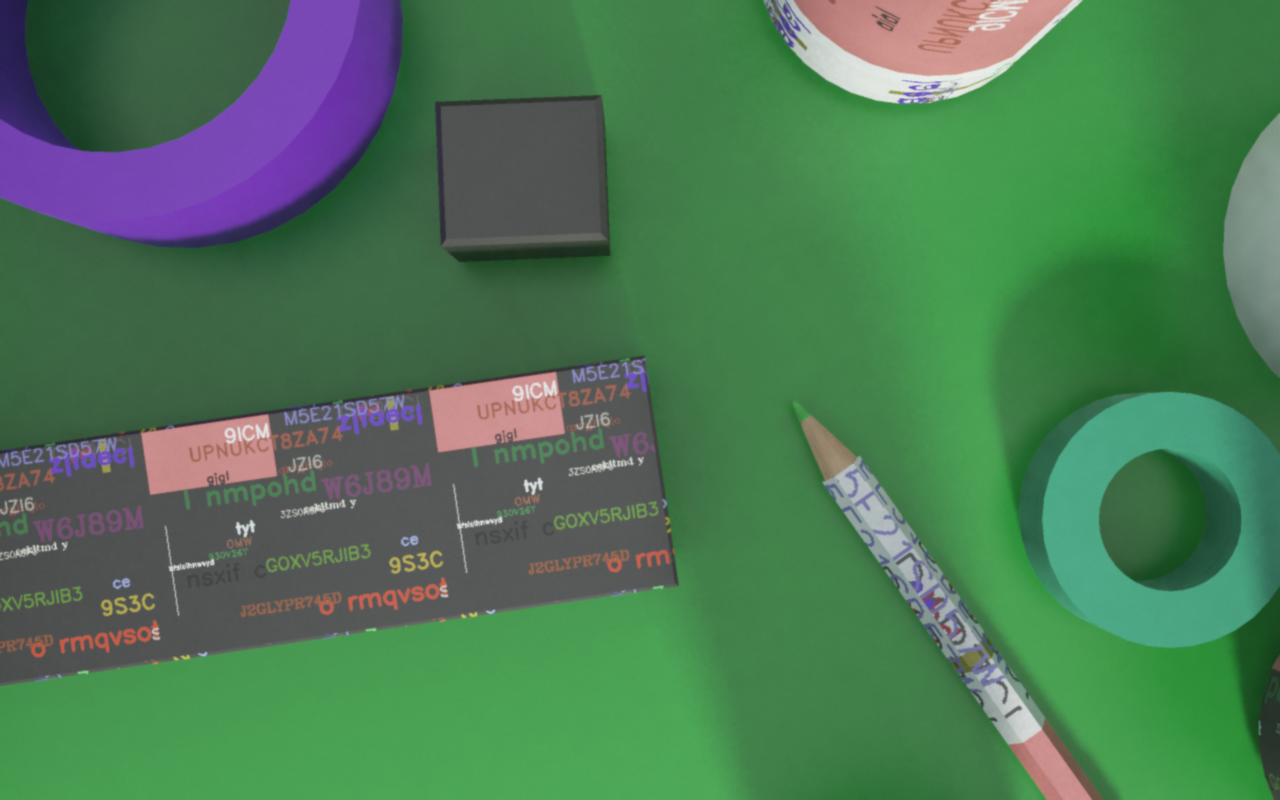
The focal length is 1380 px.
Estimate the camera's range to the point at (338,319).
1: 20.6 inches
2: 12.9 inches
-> 2: 12.9 inches
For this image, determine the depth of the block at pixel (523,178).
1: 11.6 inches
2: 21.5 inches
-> 1: 11.6 inches
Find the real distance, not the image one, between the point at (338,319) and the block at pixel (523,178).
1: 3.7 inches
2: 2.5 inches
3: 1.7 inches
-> 2: 2.5 inches
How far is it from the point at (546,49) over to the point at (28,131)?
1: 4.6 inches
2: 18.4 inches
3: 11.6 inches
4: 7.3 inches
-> 1: 4.6 inches
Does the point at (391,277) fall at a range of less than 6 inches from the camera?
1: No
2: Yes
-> 1: No
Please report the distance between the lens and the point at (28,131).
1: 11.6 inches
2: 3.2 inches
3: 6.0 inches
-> 1: 11.6 inches
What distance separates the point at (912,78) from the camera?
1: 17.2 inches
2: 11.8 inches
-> 2: 11.8 inches
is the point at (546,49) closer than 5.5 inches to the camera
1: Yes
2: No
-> 2: No
